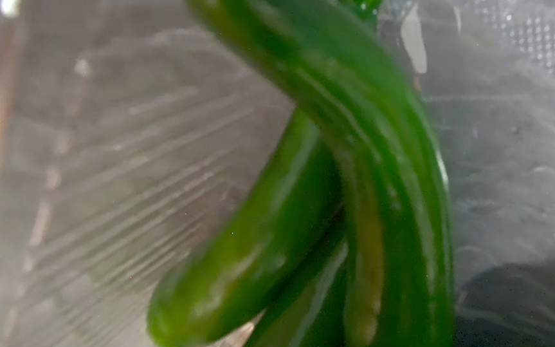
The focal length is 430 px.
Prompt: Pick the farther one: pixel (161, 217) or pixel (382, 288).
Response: Pixel (161, 217).

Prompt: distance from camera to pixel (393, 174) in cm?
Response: 6.6 cm.

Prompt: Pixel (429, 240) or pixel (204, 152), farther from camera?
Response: Pixel (204, 152).

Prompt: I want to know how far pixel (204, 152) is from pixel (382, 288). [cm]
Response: 6.7 cm.

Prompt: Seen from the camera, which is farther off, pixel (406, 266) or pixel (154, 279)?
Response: Pixel (154, 279).

